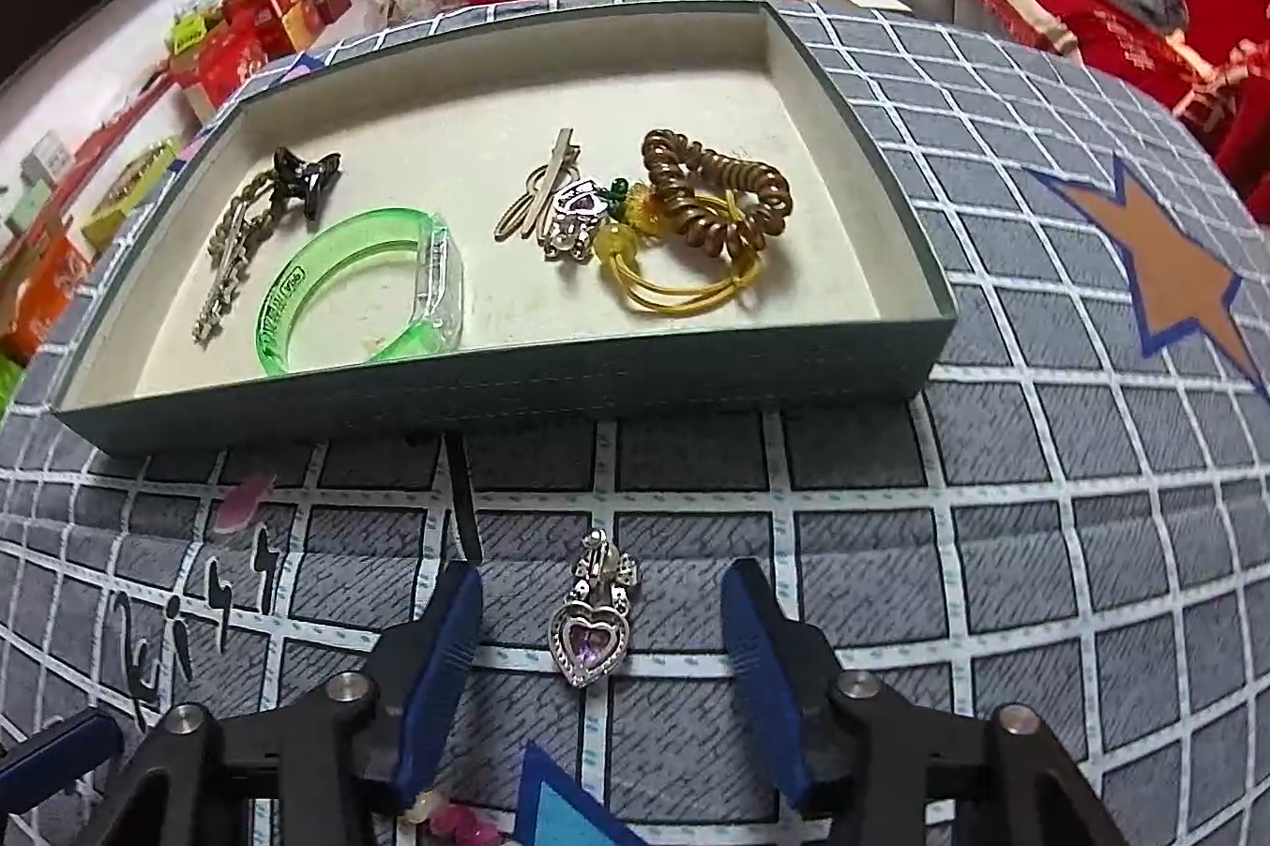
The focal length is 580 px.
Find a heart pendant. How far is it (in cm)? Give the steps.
Position in the image: (585, 639)
Opposite edges: (553, 656), (624, 617)
Size in pixels = sqrt((624 - 553)^2 + (656 - 617)^2) = 81 px
Physical size: about 1.8 cm
Depth = focal length * physical size / size in pixels = 580 * 1.8 / 81 = 12.9 cm
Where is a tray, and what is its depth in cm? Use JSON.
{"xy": [439, 126], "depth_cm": 23.5}
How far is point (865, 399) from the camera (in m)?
0.141
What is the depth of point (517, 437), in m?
0.152
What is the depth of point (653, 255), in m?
0.174
